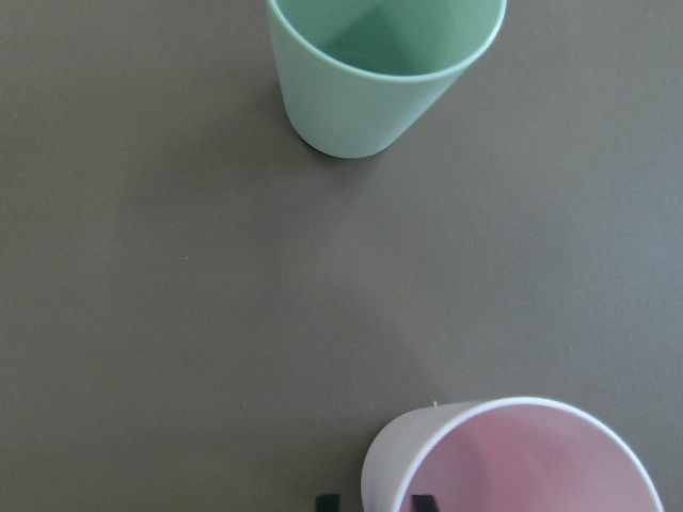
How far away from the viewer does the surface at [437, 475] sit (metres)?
0.201m.
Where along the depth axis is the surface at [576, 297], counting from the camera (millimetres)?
229mm.
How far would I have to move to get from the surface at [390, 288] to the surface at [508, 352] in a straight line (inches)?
2.3in.
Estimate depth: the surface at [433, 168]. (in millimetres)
231mm.
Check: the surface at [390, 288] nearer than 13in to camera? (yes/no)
Yes.
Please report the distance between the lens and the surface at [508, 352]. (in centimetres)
21.8cm.
